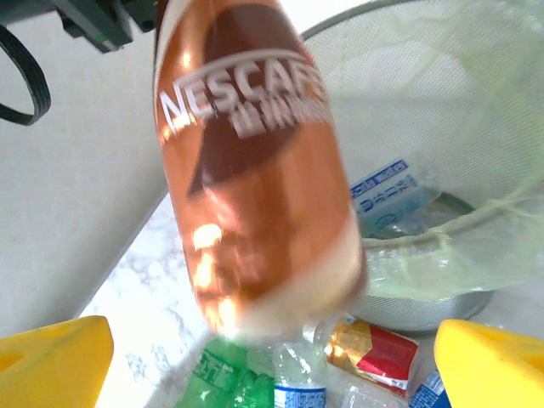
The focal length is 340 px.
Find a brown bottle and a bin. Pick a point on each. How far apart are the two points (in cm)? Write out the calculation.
Brown bottle: at (256, 162), depth ~ 8.4 cm
Bin: at (400, 60), depth ~ 33.6 cm
Difference across the image ~ 19.2 cm
Depth difference = 33.6 - 8.4 = 25.2 cm
Straight-line distance = sqrt(difference across the image**2 + depth difference**2) = sqrt(19.2**2 + 25.2**2) = 31.7 cm
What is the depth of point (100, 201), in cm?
70.6
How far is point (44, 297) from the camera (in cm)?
64.9
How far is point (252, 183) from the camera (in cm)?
8.4
